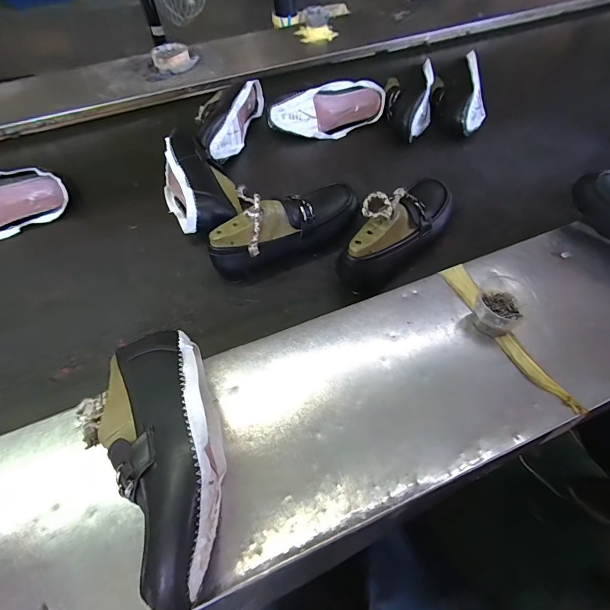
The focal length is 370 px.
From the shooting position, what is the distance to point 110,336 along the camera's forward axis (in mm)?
506

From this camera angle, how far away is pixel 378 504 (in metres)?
0.349

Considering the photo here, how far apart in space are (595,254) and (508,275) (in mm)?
139

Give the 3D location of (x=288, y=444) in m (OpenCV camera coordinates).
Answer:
(-0.017, 0.145, 0.384)

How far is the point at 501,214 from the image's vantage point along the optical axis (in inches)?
24.70

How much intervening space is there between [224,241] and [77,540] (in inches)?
14.06

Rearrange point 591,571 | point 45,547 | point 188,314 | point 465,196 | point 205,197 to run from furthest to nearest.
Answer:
point 591,571, point 465,196, point 205,197, point 188,314, point 45,547

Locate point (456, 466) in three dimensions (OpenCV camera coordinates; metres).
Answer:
(0.149, 0.159, 0.362)

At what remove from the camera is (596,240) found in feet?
1.699

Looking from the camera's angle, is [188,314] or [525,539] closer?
[188,314]

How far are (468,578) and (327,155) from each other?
943mm

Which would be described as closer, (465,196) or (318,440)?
(318,440)

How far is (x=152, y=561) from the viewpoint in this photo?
273mm

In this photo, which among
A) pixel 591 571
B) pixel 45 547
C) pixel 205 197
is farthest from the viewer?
pixel 591 571

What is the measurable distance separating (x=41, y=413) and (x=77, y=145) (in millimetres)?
596

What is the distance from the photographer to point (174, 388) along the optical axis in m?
0.339

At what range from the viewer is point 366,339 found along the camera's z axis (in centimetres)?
44.7

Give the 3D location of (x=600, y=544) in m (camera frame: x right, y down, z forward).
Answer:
(0.669, 0.543, 0.834)

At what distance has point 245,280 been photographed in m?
0.549

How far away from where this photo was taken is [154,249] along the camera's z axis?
58.5 centimetres

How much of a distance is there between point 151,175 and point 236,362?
480 mm

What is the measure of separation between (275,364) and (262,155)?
47.1cm

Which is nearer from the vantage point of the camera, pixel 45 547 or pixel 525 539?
pixel 45 547
